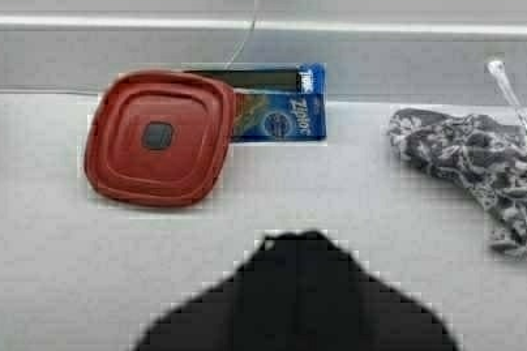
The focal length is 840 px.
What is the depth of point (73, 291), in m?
0.703
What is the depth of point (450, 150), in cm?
75.6
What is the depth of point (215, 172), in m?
0.784
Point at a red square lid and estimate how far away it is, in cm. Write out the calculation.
Position in the image: (161, 132)
Edges: (145, 204), (174, 71)
Size in pixels = sqrt((174 - 145)^2 + (204 - 71)^2) = 136 px
True size ≈ 13.7 cm
Distance = focal length * true size / size in pixels = 840 * 13.7 / 136 = 84.6 cm
